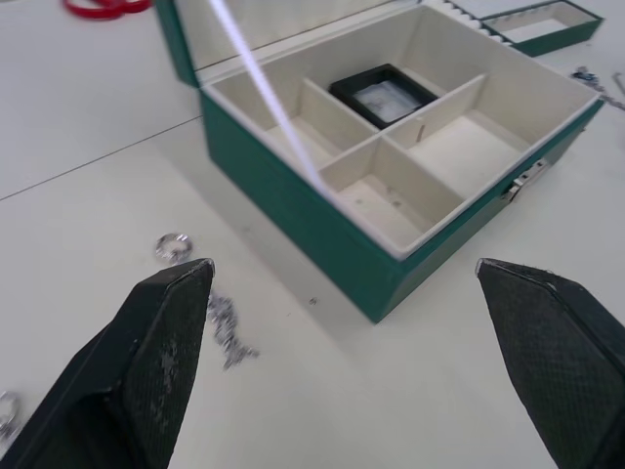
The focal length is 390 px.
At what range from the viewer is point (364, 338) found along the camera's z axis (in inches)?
8.38

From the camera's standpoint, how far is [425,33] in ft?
1.113

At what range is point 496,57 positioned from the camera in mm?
305

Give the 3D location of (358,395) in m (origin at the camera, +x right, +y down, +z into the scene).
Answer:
(0.024, 0.081, 0.194)

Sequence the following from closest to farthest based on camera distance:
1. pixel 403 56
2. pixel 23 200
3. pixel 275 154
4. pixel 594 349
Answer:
pixel 594 349
pixel 275 154
pixel 23 200
pixel 403 56

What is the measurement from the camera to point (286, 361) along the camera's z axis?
0.666 feet

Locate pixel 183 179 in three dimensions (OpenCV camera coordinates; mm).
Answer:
(-91, -38, 274)

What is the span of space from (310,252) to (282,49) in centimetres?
15.1

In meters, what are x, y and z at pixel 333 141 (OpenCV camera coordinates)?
(0.016, -0.070, 0.292)

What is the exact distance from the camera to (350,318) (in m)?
0.220

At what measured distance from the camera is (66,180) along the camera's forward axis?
10.50 inches

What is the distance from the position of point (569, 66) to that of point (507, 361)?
1.501 ft

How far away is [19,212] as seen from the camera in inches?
9.76

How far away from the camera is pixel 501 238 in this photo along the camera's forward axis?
0.866ft

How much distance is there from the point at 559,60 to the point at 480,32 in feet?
0.613

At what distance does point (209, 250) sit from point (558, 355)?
0.203 m

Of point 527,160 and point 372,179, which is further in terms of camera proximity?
point 372,179

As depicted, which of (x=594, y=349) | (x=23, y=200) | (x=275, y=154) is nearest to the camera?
(x=594, y=349)

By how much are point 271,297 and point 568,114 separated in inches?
10.05

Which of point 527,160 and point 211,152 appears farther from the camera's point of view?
point 211,152

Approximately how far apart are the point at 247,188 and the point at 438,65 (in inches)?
8.46

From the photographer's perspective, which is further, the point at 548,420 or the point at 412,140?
the point at 412,140

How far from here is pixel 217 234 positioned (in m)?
0.248
